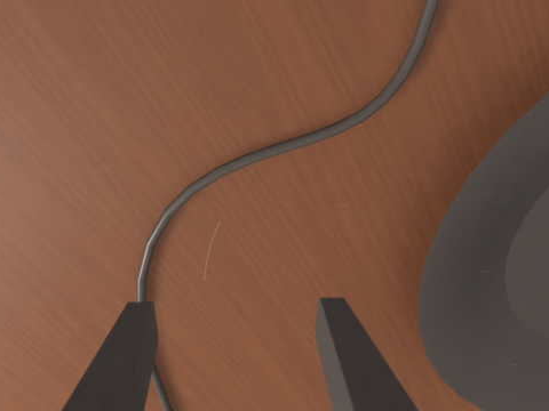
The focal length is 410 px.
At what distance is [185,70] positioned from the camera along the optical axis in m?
0.166

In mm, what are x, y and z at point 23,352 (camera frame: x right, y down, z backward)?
(-148, 87, -231)

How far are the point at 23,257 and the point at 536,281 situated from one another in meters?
0.273

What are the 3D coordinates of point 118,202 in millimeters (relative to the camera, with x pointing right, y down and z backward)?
(-75, -1, -192)

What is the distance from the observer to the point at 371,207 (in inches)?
8.15

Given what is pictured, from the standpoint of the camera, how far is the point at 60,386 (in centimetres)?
24.8

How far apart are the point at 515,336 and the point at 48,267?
265 millimetres

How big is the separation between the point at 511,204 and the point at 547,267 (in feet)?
0.180

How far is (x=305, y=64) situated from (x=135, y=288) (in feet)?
0.469

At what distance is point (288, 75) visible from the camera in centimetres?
17.2

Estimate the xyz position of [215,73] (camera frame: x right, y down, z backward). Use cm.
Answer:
(-2.4, -5.5, -16.8)

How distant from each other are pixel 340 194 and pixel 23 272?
0.167 meters

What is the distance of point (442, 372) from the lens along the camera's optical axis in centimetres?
23.8

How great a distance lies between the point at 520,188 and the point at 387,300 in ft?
0.290

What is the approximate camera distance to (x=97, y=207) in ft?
0.628

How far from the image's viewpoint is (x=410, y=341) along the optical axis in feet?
0.840

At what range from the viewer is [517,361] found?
0.843 feet

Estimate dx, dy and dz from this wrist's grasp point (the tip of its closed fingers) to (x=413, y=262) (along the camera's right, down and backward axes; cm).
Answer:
(8.3, 0.4, -13.2)

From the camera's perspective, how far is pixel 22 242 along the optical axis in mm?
196
